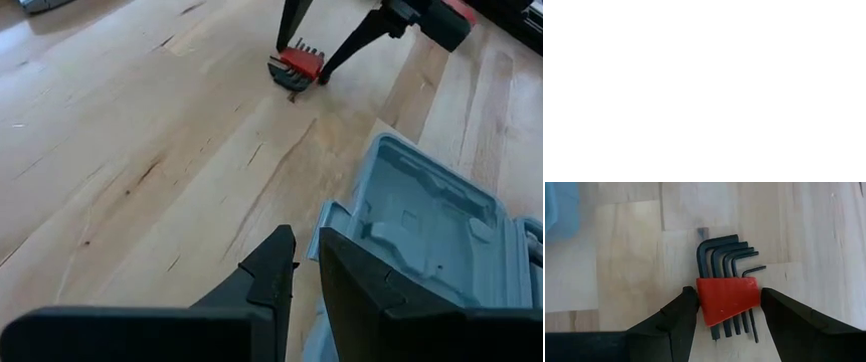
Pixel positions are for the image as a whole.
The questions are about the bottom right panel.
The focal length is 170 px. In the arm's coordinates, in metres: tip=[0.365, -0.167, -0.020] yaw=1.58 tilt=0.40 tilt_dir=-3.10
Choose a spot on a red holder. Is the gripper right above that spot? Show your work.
Red holder: at (728, 300)
Going straight down, the gripper lands at: (732, 296)
Error right in the picture ≈ -0.003 m
Error up in the picture ≈ 0.000 m
Picture right, in the arm's axes = (cos(yaw), sin(yaw)) = (cos(1.58), sin(1.58)) = (-0.009, 1.000)
Picture up, in the arm's axes = (-sin(yaw), cos(yaw)) = (-1.000, -0.009)
Move = error right · picture right + error up · picture up = -0.003 · (-0.009, 1.000) + 0.000 · (-1.000, -0.009) = (0.000, -0.003) m
Target = tip + move = (0.365, -0.167) + (0.000, -0.003) = (0.365, -0.170) m
Distance to move = √(0.000² + (-0.003)²) = 0.003 m
Lined up (within 0.02 m)? 0.003 < 0.02, so yes
